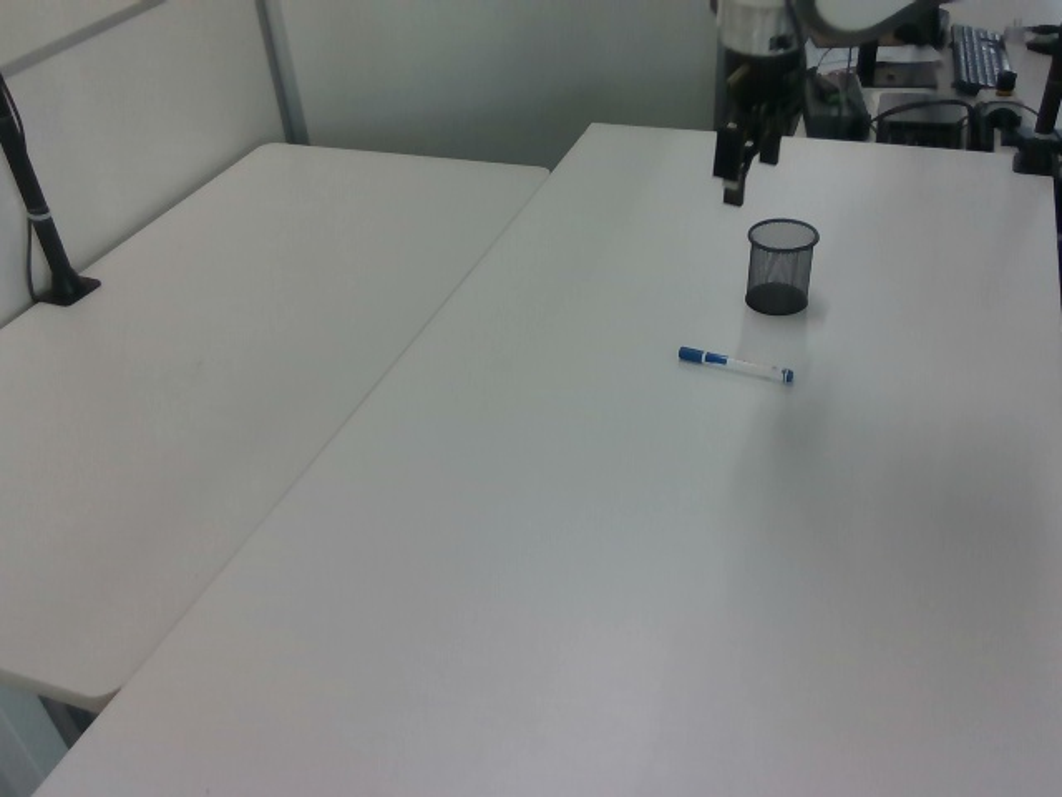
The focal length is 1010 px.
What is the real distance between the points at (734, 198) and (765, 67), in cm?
14.2
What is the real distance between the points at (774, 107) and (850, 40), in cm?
18.8
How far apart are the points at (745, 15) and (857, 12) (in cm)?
14.6
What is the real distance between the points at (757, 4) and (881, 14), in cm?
15.0
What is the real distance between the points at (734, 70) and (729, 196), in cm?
13.3
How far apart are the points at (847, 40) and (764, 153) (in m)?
0.271
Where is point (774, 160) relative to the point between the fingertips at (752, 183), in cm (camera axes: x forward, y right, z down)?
1.7, 2.8, -3.0
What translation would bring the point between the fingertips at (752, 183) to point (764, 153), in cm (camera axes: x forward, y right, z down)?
1.9, 1.7, -3.7
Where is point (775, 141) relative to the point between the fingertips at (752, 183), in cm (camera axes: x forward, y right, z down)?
0.1, 2.6, -4.6
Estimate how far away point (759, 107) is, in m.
1.018
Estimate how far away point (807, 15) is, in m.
0.863
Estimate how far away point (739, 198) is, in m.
1.075
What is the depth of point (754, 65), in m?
0.983
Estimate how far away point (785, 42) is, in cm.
94.7
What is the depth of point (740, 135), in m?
1.002
